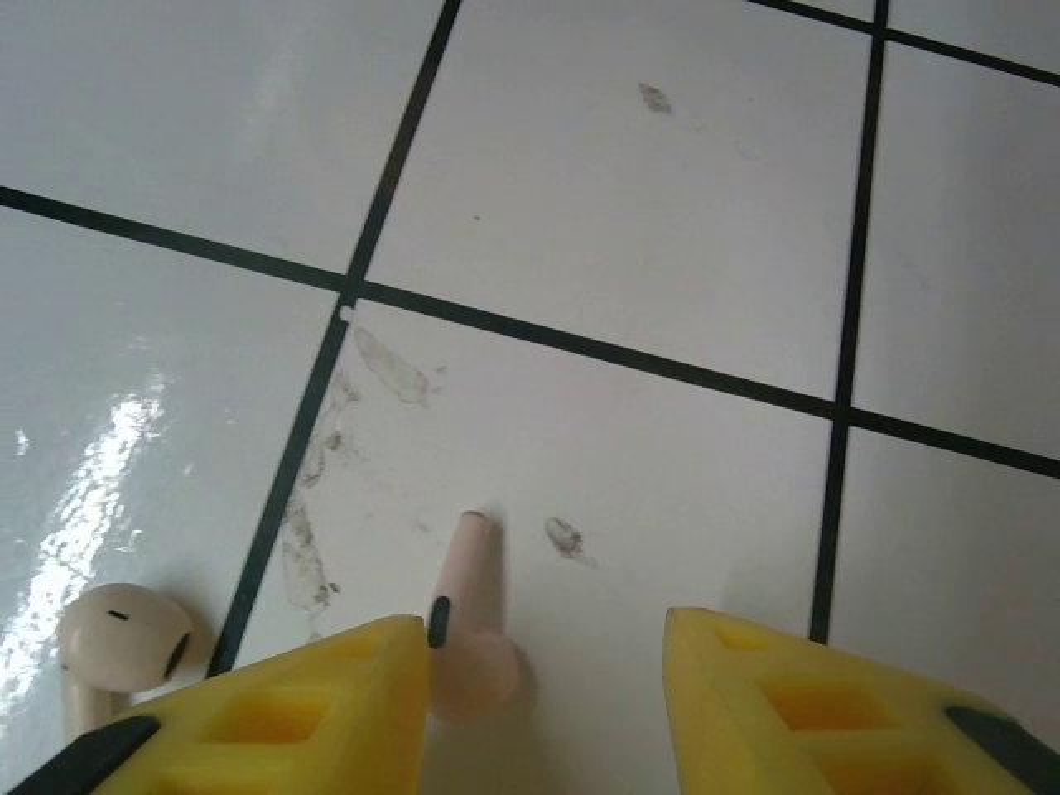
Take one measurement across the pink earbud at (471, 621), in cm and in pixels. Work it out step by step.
Physical size: about 3.4 cm
Opposite edges: (466, 514), (476, 719)
Size in pixels = sqrt((476 - 466)^2 + (719 - 514)^2) = 205 px
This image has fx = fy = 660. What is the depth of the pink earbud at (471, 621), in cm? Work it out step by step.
Distance from the camera = focal length * physical size / size in pixels = 660 * 3.4 / 205 = 10.9 cm
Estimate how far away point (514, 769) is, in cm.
10.7
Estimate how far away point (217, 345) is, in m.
0.122
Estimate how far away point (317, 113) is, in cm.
13.7
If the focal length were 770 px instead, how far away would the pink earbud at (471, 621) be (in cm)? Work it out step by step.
Distance from the camera = focal length * physical size / size in pixels = 770 * 3.4 / 205 = 12.8 cm
